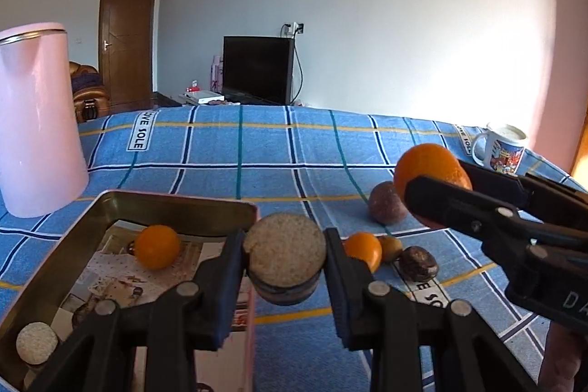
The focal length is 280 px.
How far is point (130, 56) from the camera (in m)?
3.592
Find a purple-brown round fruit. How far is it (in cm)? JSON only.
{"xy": [387, 203], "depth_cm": 27.5}
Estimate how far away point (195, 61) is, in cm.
286.4
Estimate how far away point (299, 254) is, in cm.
10.5
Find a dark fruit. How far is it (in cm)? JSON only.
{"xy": [418, 263], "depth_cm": 20.7}
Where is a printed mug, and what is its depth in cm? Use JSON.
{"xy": [503, 150], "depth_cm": 39.9}
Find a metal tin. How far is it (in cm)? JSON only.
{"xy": [173, 207], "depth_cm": 23.2}
